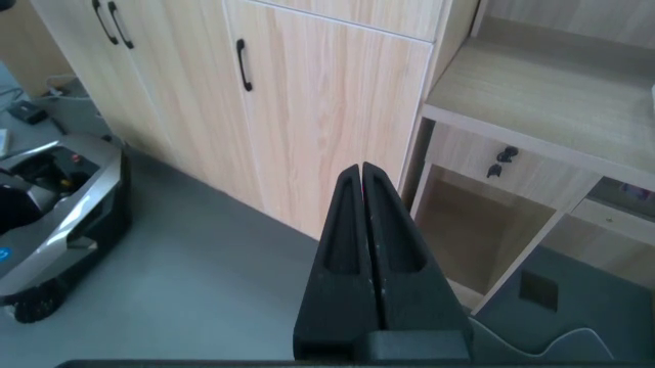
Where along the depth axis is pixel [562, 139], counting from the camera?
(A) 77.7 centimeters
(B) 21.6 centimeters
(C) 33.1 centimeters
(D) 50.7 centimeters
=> D
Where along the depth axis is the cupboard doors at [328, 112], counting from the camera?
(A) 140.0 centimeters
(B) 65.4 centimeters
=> B
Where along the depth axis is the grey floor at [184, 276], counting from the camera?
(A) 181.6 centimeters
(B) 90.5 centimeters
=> B
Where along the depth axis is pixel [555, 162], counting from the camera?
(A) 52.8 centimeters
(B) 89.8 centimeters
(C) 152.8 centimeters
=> A
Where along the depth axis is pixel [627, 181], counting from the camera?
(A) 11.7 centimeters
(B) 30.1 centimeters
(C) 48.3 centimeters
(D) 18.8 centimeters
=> C
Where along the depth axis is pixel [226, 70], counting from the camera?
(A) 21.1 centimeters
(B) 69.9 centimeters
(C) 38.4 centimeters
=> B
